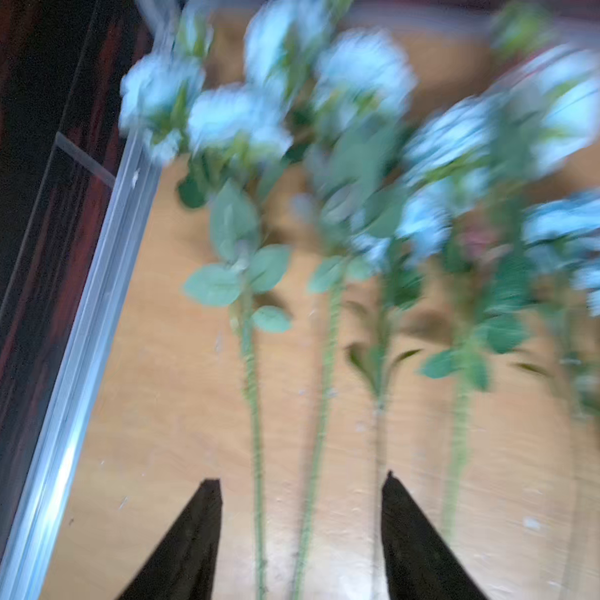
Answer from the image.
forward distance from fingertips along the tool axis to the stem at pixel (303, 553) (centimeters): 8.7
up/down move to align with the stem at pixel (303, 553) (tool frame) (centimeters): down by 18.8
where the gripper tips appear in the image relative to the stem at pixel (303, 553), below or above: above
